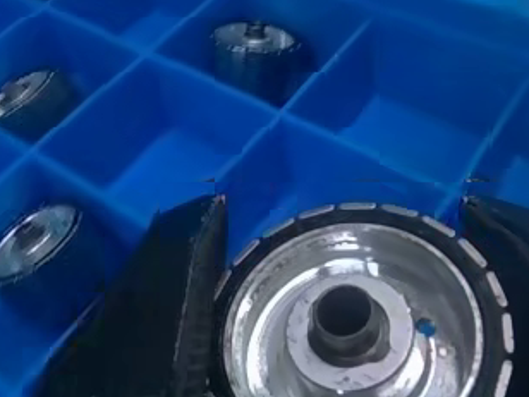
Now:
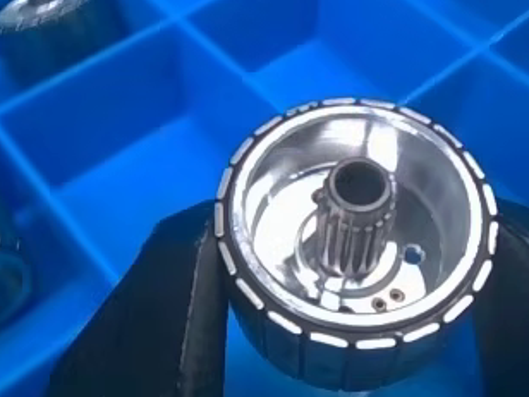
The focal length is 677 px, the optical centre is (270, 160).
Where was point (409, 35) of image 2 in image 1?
[382, 187]
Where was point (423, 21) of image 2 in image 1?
[392, 174]
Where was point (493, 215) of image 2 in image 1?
on the gripper
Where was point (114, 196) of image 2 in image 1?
out of view
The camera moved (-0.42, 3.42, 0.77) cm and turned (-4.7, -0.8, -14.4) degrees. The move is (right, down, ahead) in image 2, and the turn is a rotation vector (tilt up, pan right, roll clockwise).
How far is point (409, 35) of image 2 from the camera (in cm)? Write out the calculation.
In image 1: (382, 187)
Lens distortion: small
Corrected for the turn = (382, 187) rotated by (4.7, 0.8, 14.4) degrees = (388, 160)
Parallax in y = 160 − 35 = 125 px
Pixels from centre = 160 − 160 = 0 px
Depth = (focal length × move down − pixels from centre × move ahead) / parallax = (677 × 3.42 − 0 × 0.77) / 125 = (2315.34 − 0) / 125 = 2315.34 / 125 = 18.5 cm
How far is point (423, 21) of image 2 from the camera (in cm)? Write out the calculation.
In image 1: (392, 174)
Lens distortion: small
Corrected for the turn = (392, 174) rotated by (4.7, 0.8, 14.4) degrees = (401, 150)
Parallax in y = 150 − 21 = 129 px
Pixels from centre = 150 − 160 = -10 px
Depth = (focal length × move down − pixels from centre × move ahead) / parallax = (677 × 3.42 − (-10) × 0.77) / 129 = (2315.34 − (-7.7)) / 129 = 2323.04 / 129 = 18.0 cm
